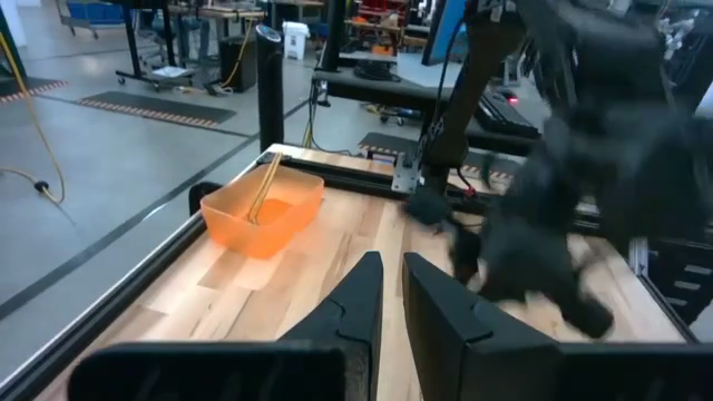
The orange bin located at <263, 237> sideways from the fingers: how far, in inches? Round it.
6 inches to the left.
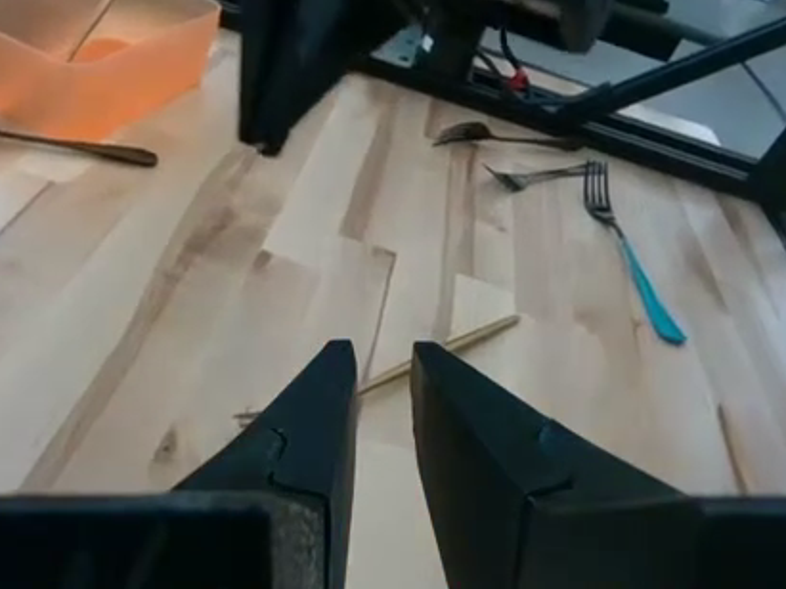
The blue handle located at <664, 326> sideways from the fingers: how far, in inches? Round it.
9 inches to the right.
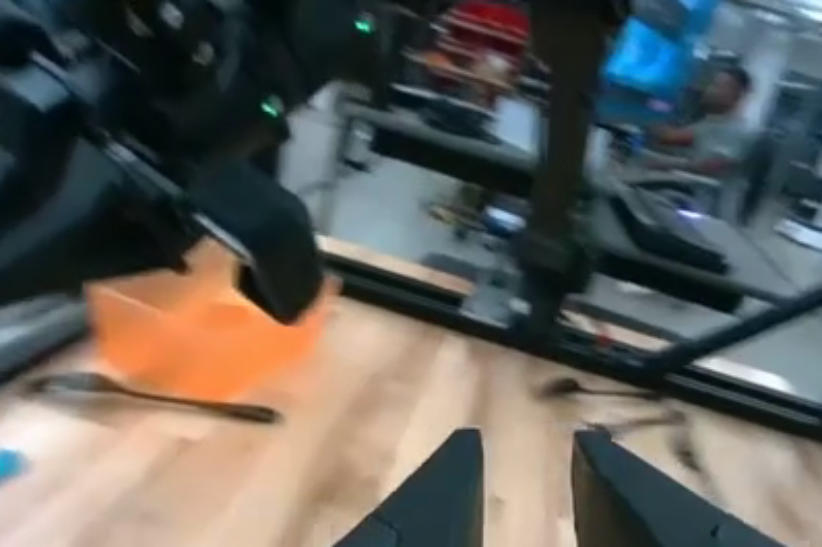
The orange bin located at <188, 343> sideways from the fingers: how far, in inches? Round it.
9 inches to the left.
